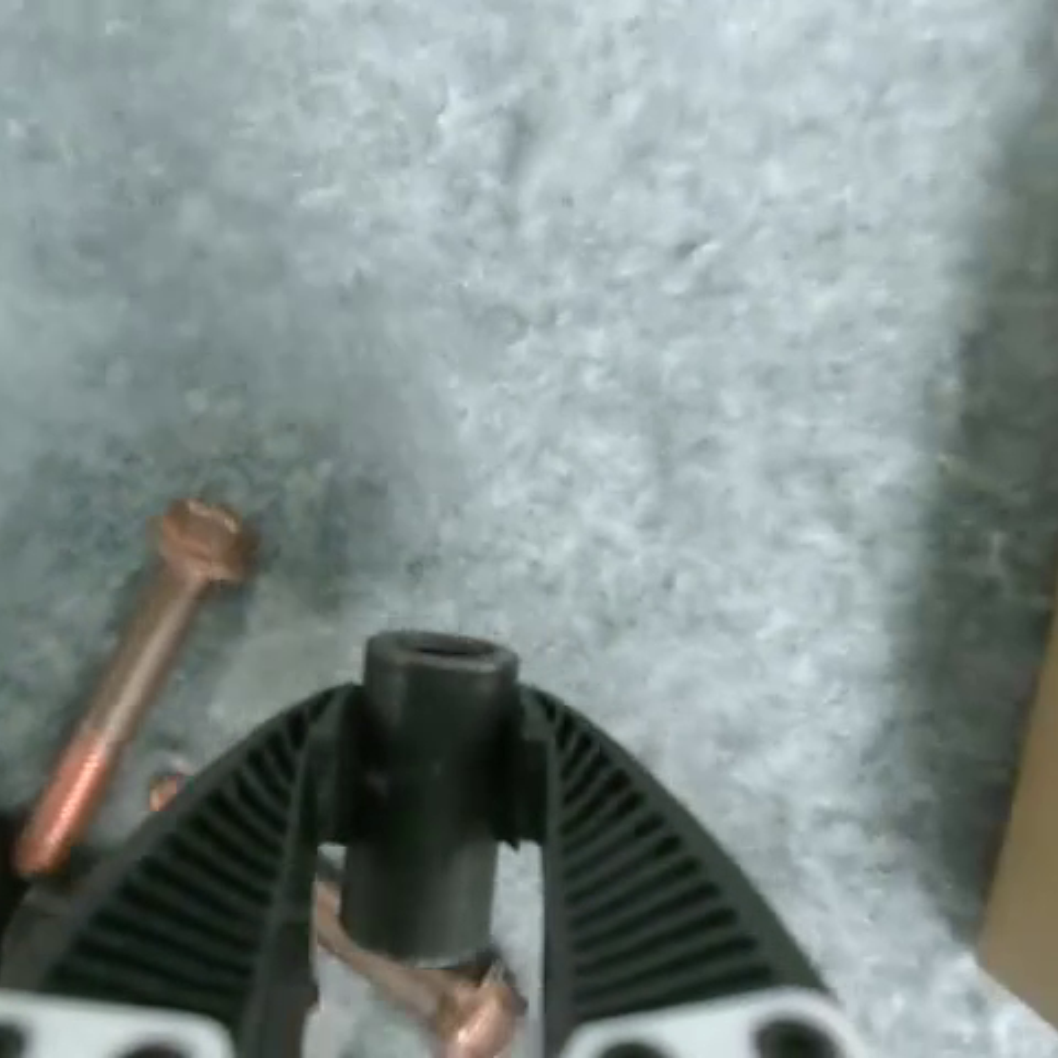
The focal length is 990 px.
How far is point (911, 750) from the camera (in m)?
0.17
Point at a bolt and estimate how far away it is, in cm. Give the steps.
Position in the image: (206, 541)
Edges: (68, 856), (223, 508)
Size in pixels = √((223 - 68)² + (856 - 508)²) = 381 px
True size ≈ 6.7 cm
Depth = focal length · true size / size in pixels = 990 · 6.7 / 381 = 17.4 cm
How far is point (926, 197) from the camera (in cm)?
17.4
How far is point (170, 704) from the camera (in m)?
0.18
